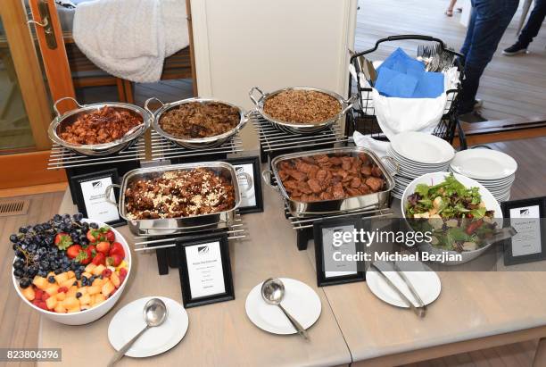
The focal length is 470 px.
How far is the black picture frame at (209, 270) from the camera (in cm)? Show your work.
Opposite edges: (201, 236), (209, 304)
Physical span ≈ 15.6 cm
Apparent span = sqrt((209 - 201)^2 + (304 - 236)^2) = 68 px
Depth = focal length * physical span / apparent span = 470 * 15.6 / 68 = 107.8 cm
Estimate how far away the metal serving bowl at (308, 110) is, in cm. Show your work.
Opposite edges: (249, 98), (354, 99)
Physical span ≈ 31.3 cm
Apparent span = sqrt((354 - 249)^2 + (99 - 98)^2) = 105 px
Depth = focal length * physical span / apparent span = 470 * 31.3 / 105 = 140.1 cm
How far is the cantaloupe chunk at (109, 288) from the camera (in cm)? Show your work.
Opposite edges: (102, 295), (113, 284)
Physical span ≈ 3.3 cm
Apparent span = sqrt((113 - 102)^2 + (295 - 284)^2) = 16 px
Depth = focal length * physical span / apparent span = 470 * 3.3 / 16 = 96.9 cm
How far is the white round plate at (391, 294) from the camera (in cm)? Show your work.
Opposite edges: (365, 275), (441, 291)
Physical span ≈ 18.9 cm
Apparent span = sqrt((441 - 365)^2 + (291 - 275)^2) = 78 px
Depth = focal length * physical span / apparent span = 470 * 18.9 / 78 = 113.9 cm
